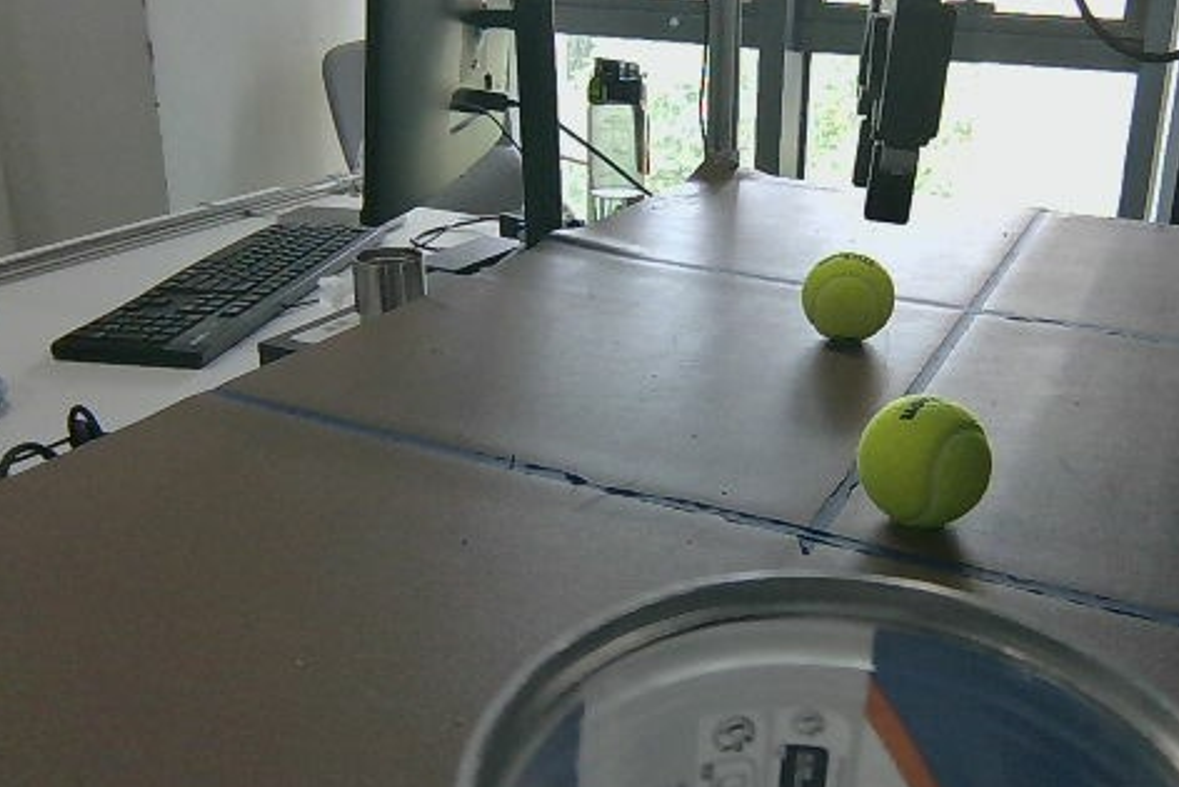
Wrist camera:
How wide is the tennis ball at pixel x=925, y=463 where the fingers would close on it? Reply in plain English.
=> The real-world width of the tennis ball at pixel x=925, y=463 is close to 65 millimetres.
